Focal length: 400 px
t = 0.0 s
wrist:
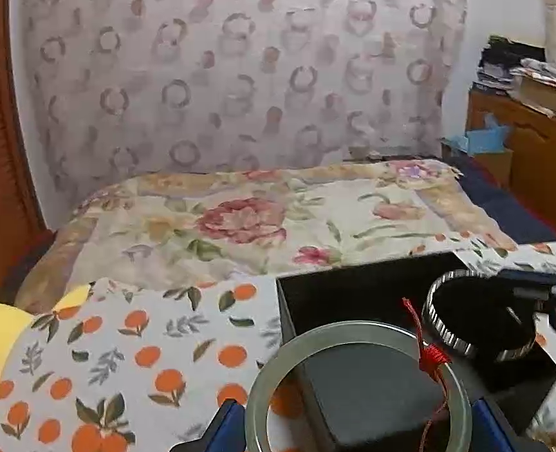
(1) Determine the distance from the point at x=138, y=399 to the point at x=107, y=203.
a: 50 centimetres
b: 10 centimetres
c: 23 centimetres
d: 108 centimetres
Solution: d
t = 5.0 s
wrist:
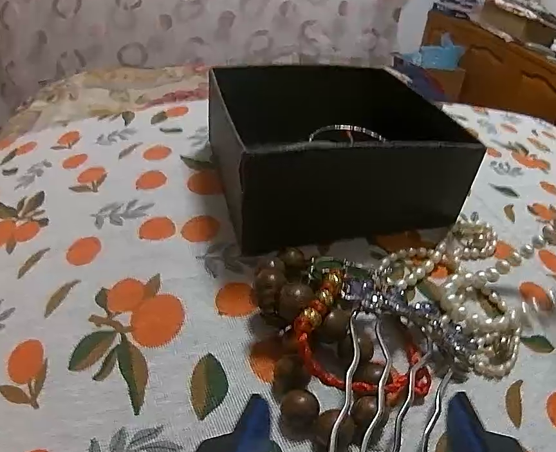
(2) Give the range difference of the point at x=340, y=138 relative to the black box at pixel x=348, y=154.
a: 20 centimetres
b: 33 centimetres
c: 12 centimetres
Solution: c
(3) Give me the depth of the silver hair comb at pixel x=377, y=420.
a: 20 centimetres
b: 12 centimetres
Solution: b
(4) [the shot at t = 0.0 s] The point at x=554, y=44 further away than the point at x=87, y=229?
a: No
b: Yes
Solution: b
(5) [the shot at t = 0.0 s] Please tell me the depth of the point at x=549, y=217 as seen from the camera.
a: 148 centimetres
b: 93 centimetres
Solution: a
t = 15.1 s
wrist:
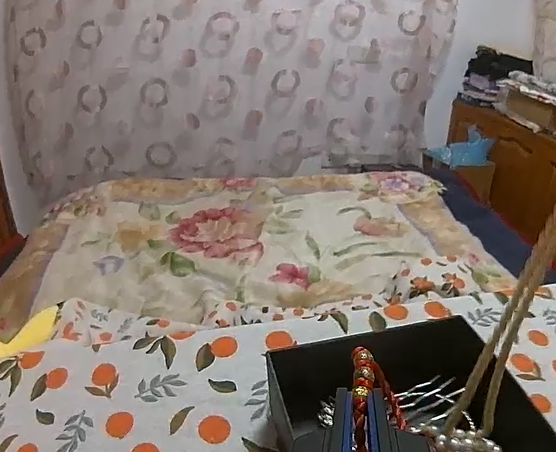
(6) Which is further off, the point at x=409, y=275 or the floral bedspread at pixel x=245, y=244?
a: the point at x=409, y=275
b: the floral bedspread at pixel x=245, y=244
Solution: b
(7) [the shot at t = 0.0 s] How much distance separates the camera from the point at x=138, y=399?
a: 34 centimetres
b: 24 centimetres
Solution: b
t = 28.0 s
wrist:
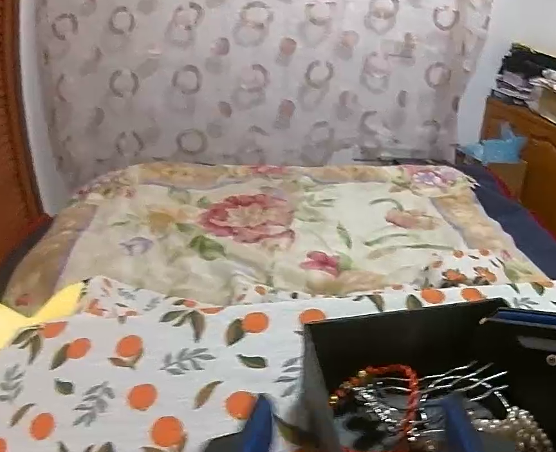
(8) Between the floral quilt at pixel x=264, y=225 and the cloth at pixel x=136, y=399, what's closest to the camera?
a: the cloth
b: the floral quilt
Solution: a
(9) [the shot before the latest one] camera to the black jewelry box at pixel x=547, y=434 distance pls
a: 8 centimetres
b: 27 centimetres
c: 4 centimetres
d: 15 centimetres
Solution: d
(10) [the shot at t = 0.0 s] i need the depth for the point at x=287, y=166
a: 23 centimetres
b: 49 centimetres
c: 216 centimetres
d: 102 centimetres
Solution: c
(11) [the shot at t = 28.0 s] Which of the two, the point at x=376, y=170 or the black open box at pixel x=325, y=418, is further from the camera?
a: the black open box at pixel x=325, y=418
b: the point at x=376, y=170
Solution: b
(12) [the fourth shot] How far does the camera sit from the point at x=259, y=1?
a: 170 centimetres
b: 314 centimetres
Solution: a
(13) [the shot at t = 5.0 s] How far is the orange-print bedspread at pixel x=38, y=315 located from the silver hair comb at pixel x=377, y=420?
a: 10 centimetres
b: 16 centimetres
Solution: b
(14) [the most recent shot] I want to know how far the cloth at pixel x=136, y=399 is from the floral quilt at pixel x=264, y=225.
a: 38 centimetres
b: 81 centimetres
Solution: b
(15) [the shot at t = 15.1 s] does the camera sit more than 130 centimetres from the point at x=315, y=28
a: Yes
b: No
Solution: a
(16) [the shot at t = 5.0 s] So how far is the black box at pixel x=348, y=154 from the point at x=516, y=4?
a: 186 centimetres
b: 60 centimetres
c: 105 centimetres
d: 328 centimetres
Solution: a
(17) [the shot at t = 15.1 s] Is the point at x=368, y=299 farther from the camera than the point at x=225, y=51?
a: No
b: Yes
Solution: a
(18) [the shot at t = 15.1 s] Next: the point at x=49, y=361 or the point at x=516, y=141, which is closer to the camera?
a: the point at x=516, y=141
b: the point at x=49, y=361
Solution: b
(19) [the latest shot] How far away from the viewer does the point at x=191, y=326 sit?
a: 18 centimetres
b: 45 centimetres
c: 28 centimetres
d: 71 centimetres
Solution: c
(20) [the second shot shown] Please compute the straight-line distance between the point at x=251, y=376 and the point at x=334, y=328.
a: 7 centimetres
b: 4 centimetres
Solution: b
